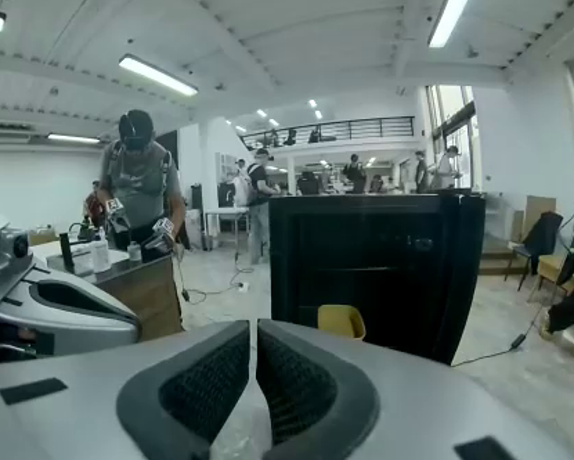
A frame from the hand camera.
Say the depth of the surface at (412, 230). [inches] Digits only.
17.0

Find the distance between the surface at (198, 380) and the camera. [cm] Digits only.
6.3

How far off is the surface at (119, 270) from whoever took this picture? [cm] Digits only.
78.2

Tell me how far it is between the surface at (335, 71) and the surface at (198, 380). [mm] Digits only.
3692

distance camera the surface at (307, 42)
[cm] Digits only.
200.9

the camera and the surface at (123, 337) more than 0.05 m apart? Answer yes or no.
Yes

